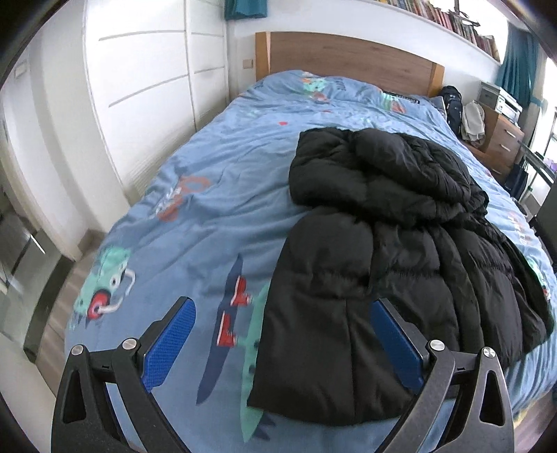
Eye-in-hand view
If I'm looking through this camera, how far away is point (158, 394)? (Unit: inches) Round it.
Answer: around 6 in
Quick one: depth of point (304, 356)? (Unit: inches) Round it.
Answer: around 7 in
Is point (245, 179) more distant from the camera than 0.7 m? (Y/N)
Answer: N
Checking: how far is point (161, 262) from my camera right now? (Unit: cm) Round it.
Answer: around 30 cm
